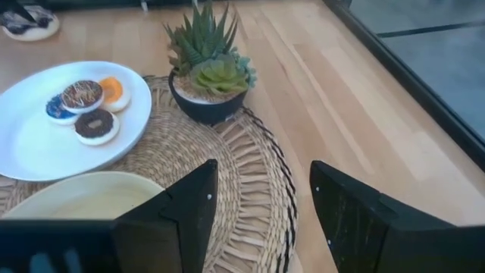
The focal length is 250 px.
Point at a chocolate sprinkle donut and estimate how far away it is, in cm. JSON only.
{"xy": [93, 124], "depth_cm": 30.1}
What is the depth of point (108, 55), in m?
0.430
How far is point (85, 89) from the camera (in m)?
0.305
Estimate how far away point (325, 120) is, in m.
0.367
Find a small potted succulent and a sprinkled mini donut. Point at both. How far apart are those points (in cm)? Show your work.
Small potted succulent: at (213, 76), depth ~ 29.0 cm
Sprinkled mini donut: at (61, 117), depth ~ 30.6 cm
Gap in the image plane ~ 19.8 cm
Depth gap = 30.6 - 29.0 = 1.6 cm
Straight-line distance = sqrt(gap in the image plane**2 + depth gap**2) = sqrt(19.8**2 + 1.6**2) = 19.9 cm
